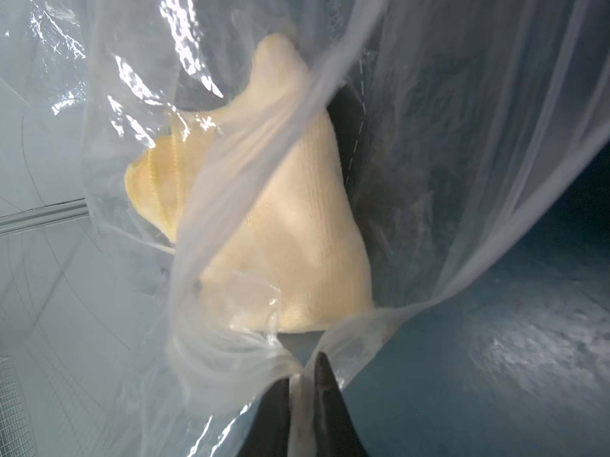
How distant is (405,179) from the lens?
120 millimetres

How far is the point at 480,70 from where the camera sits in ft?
0.295

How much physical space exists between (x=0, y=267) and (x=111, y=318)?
10.61 inches

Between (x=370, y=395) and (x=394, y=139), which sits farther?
(x=370, y=395)

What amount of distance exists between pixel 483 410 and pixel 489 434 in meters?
0.012

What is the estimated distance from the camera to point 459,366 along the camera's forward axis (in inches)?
4.88

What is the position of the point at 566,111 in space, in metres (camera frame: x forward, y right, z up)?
(0.079, 0.076, 0.032)

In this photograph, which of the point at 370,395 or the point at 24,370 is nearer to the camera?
the point at 370,395

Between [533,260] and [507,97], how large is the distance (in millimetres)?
53

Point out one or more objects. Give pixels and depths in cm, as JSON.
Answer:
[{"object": "towel", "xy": [299, 237], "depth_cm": 11.8}]

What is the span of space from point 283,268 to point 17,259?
31.79 inches

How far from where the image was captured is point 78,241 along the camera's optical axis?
628 millimetres

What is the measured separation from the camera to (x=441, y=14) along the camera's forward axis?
0.093 metres

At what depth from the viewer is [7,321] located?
0.525 meters

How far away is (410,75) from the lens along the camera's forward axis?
0.106m

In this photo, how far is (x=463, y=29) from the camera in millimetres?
90

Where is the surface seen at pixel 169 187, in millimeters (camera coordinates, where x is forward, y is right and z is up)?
(148, -81, 23)

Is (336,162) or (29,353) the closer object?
(336,162)
